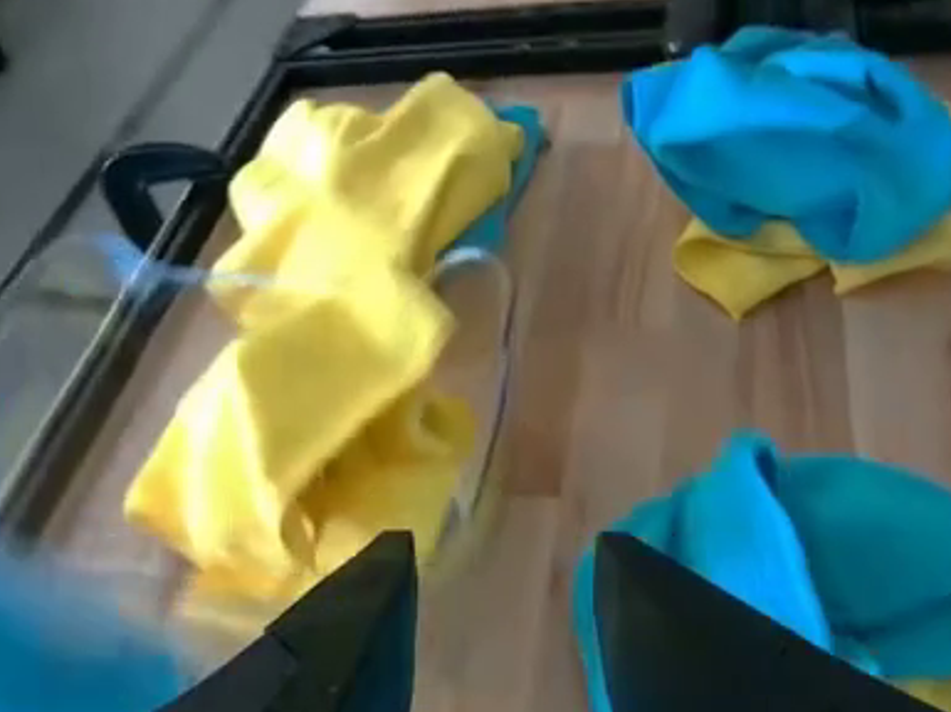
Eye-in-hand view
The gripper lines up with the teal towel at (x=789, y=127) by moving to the right.
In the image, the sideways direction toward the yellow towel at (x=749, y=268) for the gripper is right.
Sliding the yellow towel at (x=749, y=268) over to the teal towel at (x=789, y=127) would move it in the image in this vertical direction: up.
